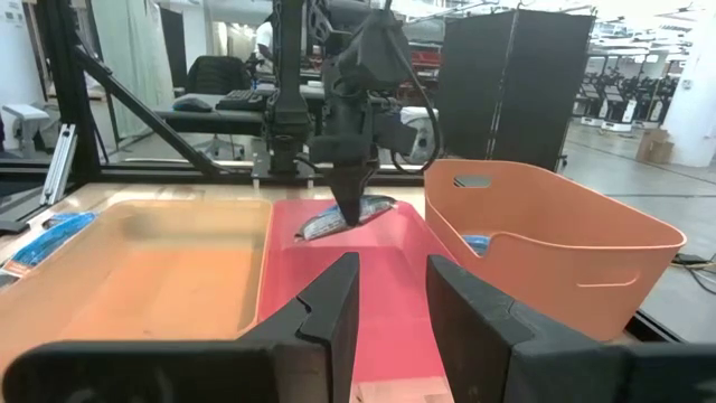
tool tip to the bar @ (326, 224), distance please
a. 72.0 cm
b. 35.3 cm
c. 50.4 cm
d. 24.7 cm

b.

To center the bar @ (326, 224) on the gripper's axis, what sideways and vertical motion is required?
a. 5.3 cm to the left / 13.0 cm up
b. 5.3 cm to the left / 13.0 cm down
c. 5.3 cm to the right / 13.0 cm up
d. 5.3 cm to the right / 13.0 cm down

b.

